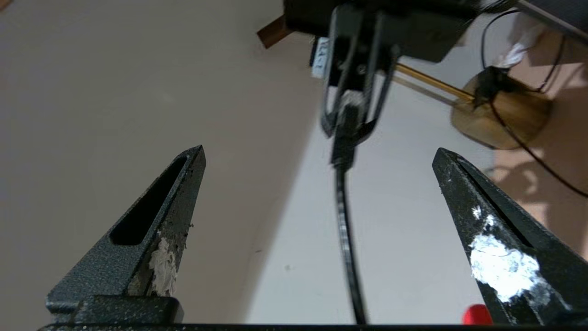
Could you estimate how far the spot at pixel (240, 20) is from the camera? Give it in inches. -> 22.0
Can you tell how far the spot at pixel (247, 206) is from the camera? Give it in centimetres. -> 43.0
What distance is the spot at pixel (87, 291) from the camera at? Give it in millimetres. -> 61
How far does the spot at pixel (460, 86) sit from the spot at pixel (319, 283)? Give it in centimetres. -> 56.5
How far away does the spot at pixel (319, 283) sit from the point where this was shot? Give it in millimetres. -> 415
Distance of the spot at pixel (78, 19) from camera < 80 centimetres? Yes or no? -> yes
